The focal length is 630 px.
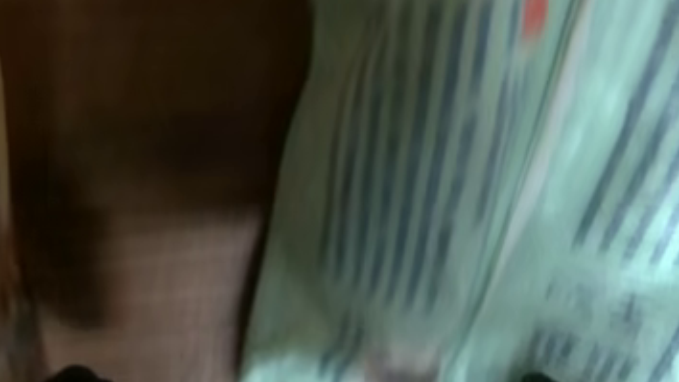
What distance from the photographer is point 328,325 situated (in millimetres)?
89

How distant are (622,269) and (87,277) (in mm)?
80

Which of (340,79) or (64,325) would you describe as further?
(64,325)

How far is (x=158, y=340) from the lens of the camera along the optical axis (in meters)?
0.107

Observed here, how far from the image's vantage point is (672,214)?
77mm

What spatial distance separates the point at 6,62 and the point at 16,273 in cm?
3.4

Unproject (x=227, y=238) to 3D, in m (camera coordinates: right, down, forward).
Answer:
(-0.018, 0.008, 0.100)

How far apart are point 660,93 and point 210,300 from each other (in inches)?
2.88

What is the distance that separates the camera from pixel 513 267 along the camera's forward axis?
82 millimetres

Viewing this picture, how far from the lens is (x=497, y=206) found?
0.075m

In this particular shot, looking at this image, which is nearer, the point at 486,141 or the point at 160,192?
the point at 486,141

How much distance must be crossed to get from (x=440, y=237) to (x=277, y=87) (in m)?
0.033

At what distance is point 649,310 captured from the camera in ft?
0.277

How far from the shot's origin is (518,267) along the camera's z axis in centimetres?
8.2

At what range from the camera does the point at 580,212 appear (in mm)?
78

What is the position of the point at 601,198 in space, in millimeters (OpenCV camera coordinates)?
(32, 1, 77)

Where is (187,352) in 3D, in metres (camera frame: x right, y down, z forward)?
(-0.027, 0.028, 0.109)

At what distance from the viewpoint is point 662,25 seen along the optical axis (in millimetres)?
67

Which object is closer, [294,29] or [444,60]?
[444,60]

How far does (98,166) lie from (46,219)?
1.3 centimetres

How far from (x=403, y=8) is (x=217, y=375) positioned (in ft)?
0.244
